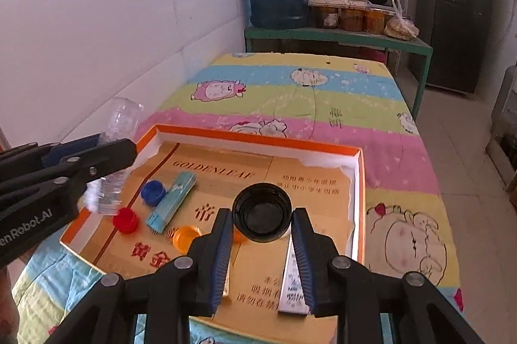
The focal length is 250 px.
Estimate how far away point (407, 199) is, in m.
0.265
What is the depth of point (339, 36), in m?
0.898
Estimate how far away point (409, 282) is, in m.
0.063
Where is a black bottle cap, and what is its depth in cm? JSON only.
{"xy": [262, 208], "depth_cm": 13.0}
